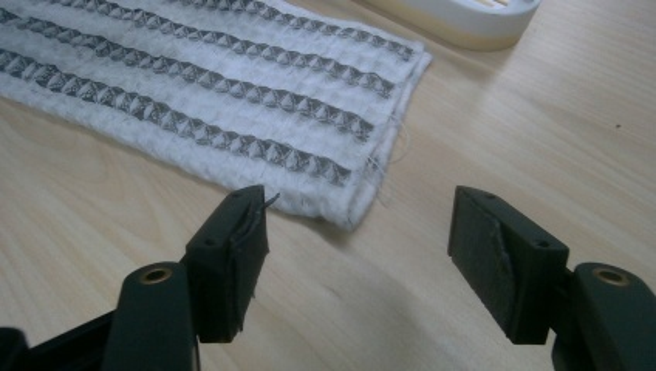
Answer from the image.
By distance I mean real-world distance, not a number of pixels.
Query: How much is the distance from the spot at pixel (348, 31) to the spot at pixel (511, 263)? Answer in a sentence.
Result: Between the spot at pixel (348, 31) and the spot at pixel (511, 263), the distance is 18.5 centimetres.
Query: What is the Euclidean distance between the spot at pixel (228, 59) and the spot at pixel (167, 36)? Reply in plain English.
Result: Straight-line distance, the spot at pixel (228, 59) to the spot at pixel (167, 36): 4.7 centimetres.
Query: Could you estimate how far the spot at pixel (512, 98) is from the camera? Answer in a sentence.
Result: The camera sees the spot at pixel (512, 98) at a depth of 19.4 centimetres.
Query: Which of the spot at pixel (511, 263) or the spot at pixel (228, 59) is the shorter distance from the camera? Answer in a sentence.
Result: Between the spot at pixel (511, 263) and the spot at pixel (228, 59), the one closer to the camera is the spot at pixel (511, 263).
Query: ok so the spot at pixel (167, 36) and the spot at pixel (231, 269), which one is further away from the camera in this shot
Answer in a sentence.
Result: Of the spot at pixel (167, 36) and the spot at pixel (231, 269), the one with the larger depth is the spot at pixel (167, 36).
